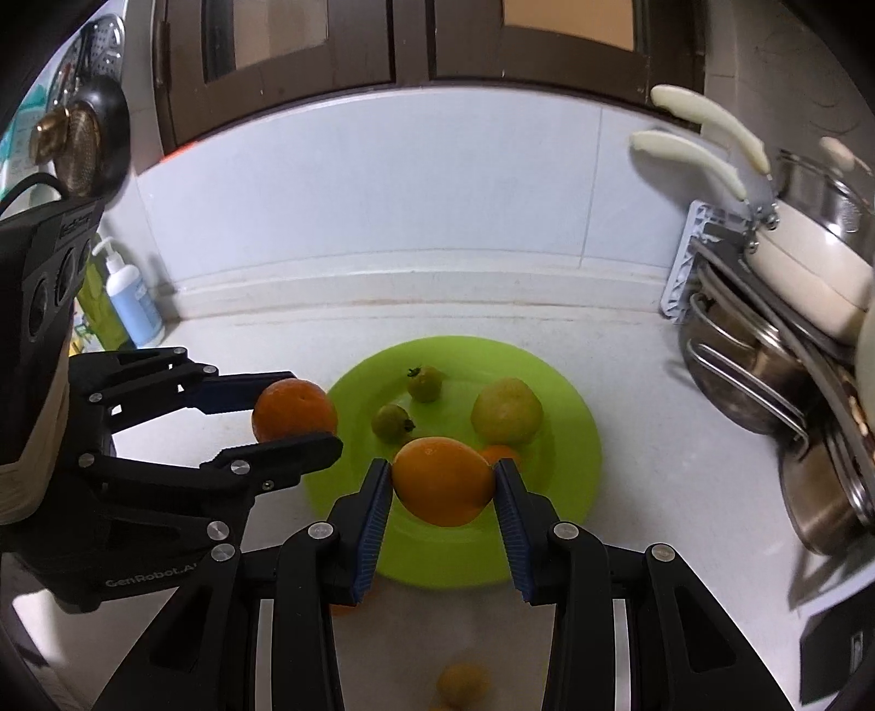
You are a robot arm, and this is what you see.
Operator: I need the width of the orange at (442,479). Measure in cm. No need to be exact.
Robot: Somewhere near 4 centimetres.
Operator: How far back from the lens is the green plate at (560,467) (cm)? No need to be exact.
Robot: Maybe 22 centimetres.
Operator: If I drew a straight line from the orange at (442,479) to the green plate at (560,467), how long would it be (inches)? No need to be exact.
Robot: Somewhere around 6 inches.
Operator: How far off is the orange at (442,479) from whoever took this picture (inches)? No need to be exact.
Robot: Roughly 4 inches.
